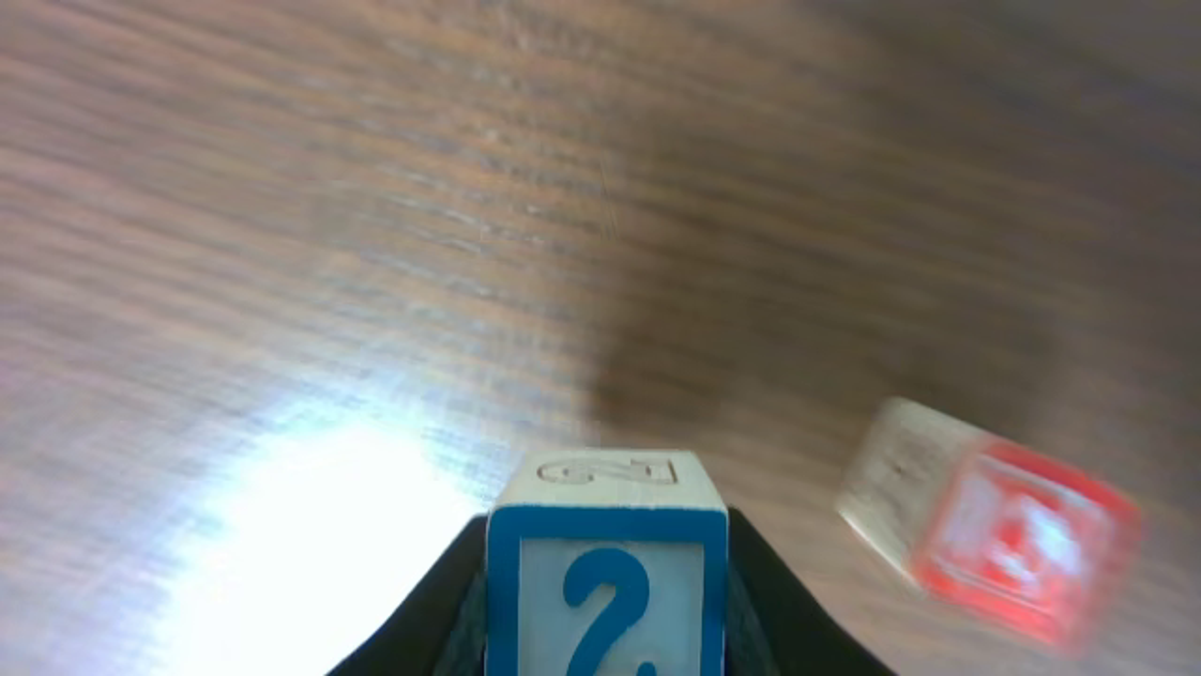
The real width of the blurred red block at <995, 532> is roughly 3.0 cm.
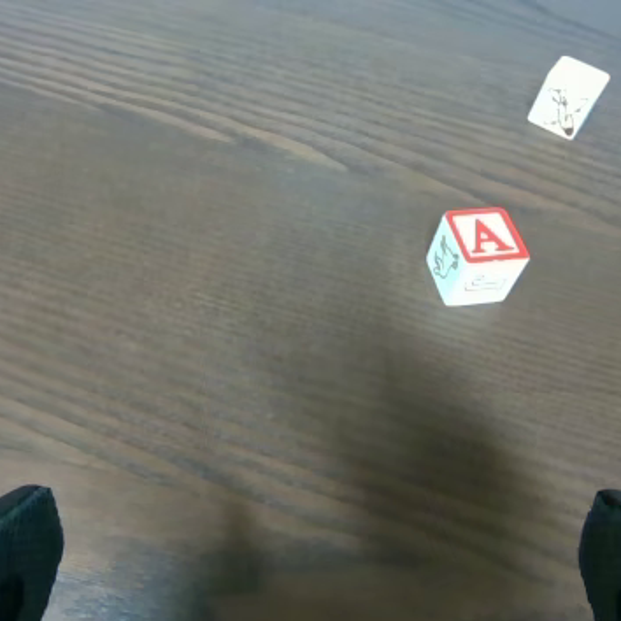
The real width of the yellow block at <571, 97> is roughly 3.1 cm.
